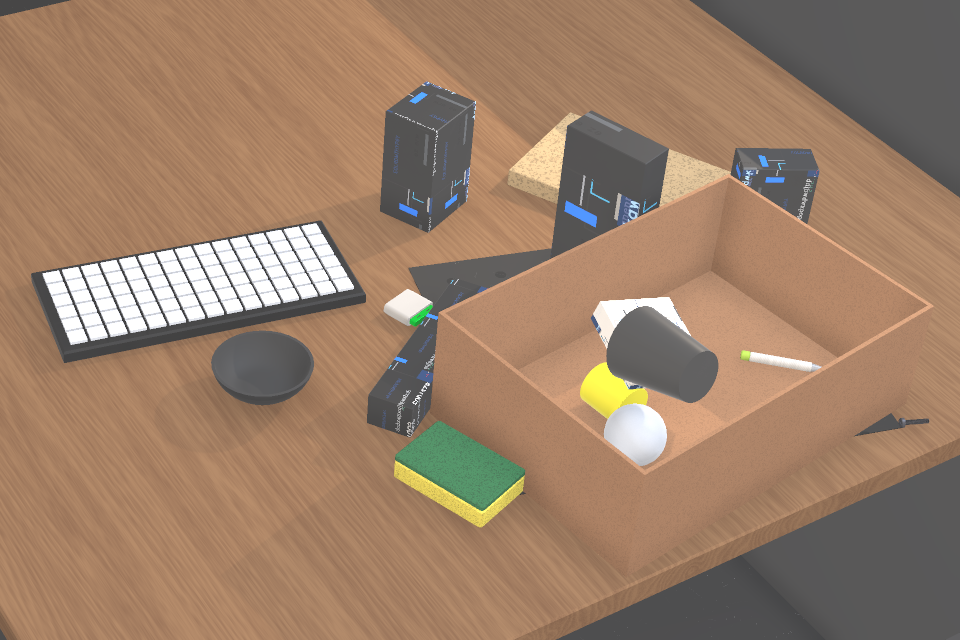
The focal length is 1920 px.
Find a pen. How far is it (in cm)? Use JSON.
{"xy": [778, 361], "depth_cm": 186.1}
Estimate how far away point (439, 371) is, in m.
1.738
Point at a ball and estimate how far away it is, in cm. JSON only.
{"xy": [637, 432], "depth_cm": 170.1}
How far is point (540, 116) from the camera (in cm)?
219.1
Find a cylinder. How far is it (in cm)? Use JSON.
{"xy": [609, 391], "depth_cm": 176.0}
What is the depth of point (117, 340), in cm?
180.2
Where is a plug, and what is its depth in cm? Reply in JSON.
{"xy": [408, 308], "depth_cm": 187.8}
